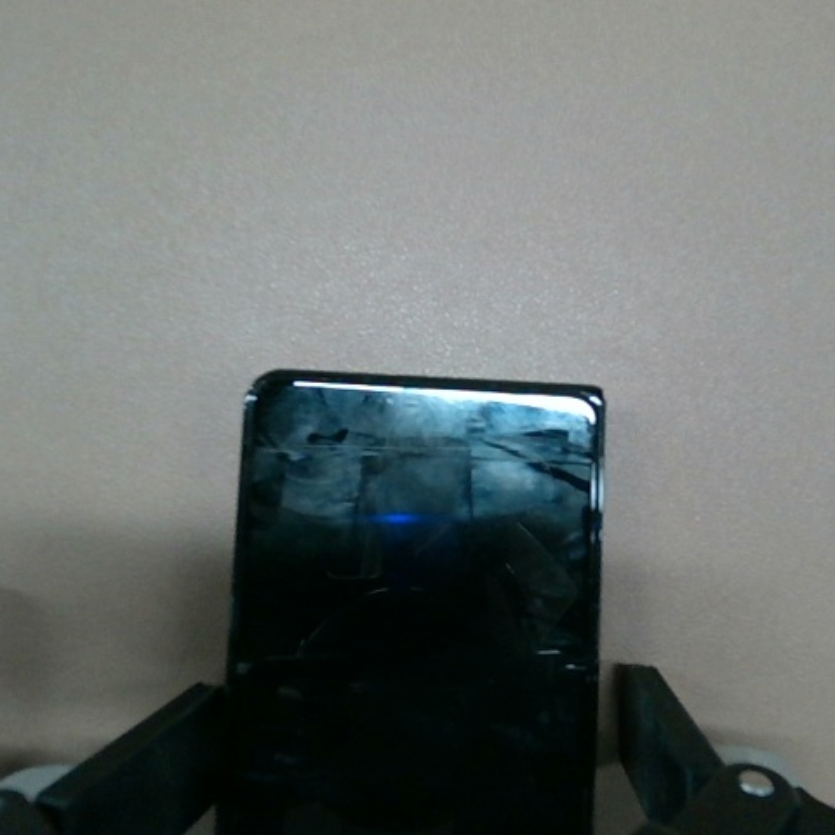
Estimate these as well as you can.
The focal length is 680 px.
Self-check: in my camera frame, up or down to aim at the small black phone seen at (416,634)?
up
